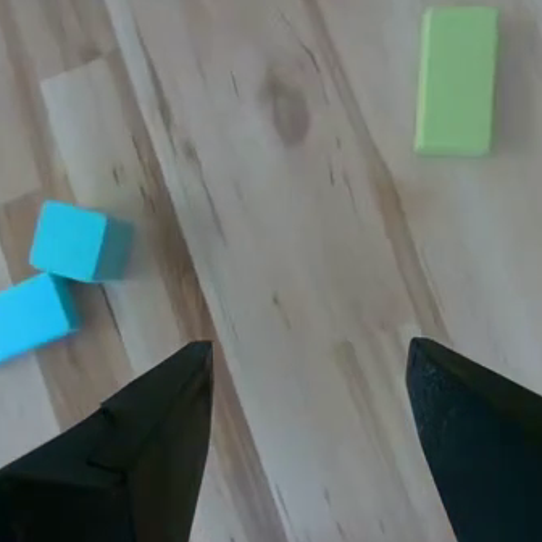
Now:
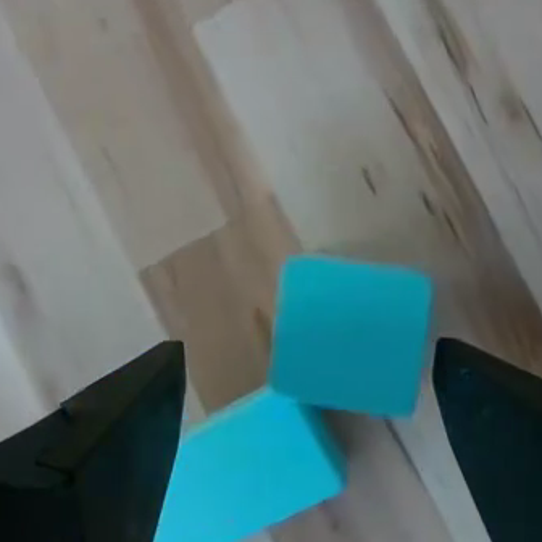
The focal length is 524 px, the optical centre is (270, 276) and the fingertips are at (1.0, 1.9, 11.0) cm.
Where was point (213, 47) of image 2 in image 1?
[48, 94]
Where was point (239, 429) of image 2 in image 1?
[22, 290]
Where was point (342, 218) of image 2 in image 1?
[100, 193]
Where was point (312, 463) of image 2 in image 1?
[55, 310]
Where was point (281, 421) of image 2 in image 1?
[43, 287]
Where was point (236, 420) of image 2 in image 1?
[22, 286]
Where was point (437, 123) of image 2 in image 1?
[153, 151]
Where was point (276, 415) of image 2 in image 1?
[41, 283]
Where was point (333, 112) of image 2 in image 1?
[103, 137]
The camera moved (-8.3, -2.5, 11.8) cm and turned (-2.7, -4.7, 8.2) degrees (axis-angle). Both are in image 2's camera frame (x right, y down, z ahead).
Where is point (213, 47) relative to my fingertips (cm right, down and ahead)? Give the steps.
In image 1: (48, 94)
Lens distortion: small
Corrected for the turn = (48, 94) rotated by (2.7, 4.7, -8.2) degrees = (69, 103)
Shift in x = 69 - 213 = -144 px
Pixels from centre = 69 - 270 = -201 px
Depth = (focal length · move right - pixels from centre · move ahead) / shift = (524 · (-8.3) - (-201) · 11.8) / (-144) = (-4349.2 - (-2371.8)) / (-144) = -1977.4 / (-144) = 13.7 cm
Right of the camera = (x - centre x) · depth / focal length = (213 - 270) · 13.7 / 524 = -1.5 cm
Down from the camera = (y - centre y) · depth / focal length = (47 - 276) · 13.7 / 524 = -6.0 cm
Offset = (right, down, depth) - fingertips = (-1.5, -6.0, 13.7) - (1.0, 1.9, 11.0) = (-2.5, -7.9, 2.7) cm
Between the fingers? no
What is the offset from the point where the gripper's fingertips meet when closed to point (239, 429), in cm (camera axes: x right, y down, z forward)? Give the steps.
In image 1: (22, 290)
Lens distortion: small
Corrected for the turn = (22, 290) rotated by (2.7, 4.7, -8.2) degrees = (76, 296)
Shift in x = 76 - 239 = -163 px
Pixels from centre = 76 - 270 = -194 px
Depth = (focal length · move right - pixels from centre · move ahead) / shift = (524 · (-8.3) - (-194) · 11.8) / (-163) = (-4349.2 - (-2289.2)) / (-163) = -2060 / (-163) = 12.6 cm
Right of the camera = (x - centre x) · depth / focal length = (239 - 270) · 12.6 / 524 = -0.7 cm
Down from the camera = (y - centre y) · depth / focal length = (429 - 276) · 12.6 / 524 = 3.7 cm
Offset = (right, down, depth) - fingertips = (-0.7, 3.7, 12.6) - (1.0, 1.9, 11.0) = (-1.7, 1.8, 1.6) cm
Between the fingers? no
